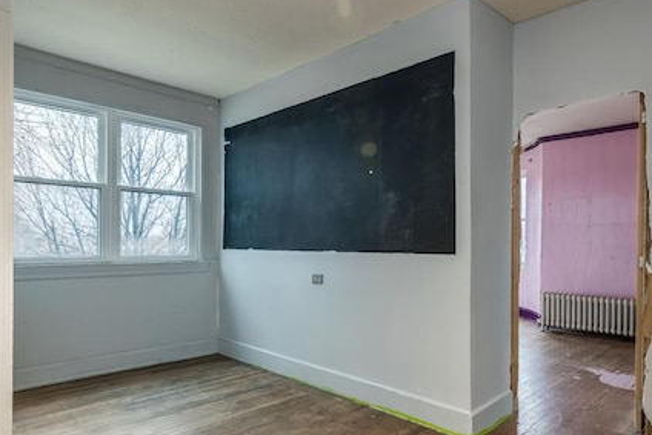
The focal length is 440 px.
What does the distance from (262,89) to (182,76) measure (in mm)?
730

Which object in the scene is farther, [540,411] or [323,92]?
[323,92]

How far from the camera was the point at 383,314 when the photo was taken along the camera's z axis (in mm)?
3175

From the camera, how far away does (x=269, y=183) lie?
14.1 ft

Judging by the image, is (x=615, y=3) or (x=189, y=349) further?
(x=189, y=349)

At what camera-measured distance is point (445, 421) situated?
8.80ft

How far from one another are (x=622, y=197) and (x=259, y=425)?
5235 millimetres

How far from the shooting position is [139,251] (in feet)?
15.2

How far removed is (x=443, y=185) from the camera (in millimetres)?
2795

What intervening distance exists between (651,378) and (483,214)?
139 cm

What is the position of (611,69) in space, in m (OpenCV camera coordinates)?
(1.77, -0.92, 2.58)

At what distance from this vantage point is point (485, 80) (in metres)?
2.82

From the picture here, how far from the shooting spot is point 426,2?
287 cm

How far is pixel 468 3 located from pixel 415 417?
107 inches

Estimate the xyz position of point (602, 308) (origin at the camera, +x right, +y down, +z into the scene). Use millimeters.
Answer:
(3534, 1158, 5122)

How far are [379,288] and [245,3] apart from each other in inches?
83.8

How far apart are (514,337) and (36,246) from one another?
158 inches

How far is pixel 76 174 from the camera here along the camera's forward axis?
430 centimetres

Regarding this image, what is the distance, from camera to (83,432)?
2.98 metres

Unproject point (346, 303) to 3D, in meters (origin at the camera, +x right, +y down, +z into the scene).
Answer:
(0.18, 0.70, 3.47)

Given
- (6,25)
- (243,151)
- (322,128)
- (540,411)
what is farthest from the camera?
(243,151)

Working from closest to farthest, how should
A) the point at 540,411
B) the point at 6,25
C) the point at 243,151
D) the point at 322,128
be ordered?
the point at 6,25 → the point at 540,411 → the point at 322,128 → the point at 243,151

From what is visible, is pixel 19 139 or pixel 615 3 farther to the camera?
pixel 19 139
